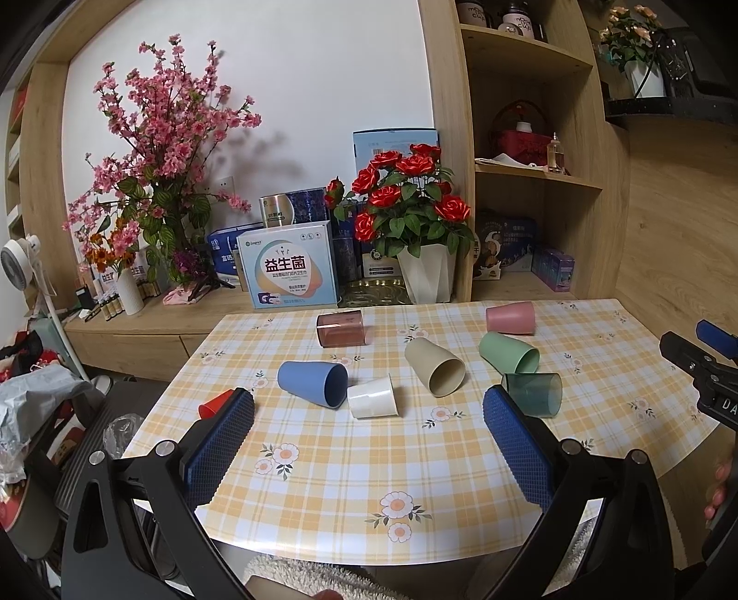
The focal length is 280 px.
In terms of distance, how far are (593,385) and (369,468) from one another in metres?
0.43

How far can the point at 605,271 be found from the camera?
633mm

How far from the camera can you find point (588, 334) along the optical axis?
0.53m

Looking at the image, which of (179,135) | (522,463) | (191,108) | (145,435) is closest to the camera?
(522,463)

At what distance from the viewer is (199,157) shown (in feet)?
2.83

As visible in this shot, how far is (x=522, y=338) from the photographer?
1.813 feet

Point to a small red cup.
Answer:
(216, 403)

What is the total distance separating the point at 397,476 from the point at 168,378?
3.243ft

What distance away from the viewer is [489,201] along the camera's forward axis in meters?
0.90

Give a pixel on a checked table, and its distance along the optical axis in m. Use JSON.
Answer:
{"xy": [323, 466], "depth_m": 0.336}

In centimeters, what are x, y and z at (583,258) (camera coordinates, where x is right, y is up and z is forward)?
(66.8, 15.0, 67.9)

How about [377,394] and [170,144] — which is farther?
[170,144]

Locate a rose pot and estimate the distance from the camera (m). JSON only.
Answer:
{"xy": [425, 273], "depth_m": 0.700}

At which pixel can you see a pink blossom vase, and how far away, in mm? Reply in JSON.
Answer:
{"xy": [129, 291], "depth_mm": 891}

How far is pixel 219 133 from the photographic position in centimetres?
72.5

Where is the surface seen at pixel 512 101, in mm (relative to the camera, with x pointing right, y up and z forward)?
(507, 714, 698)

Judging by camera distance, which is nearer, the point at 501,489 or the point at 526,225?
the point at 501,489

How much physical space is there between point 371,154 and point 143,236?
0.94 metres

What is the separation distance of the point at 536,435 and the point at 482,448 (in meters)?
0.32

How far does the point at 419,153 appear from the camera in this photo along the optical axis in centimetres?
59.1

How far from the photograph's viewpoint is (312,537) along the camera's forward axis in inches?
9.54
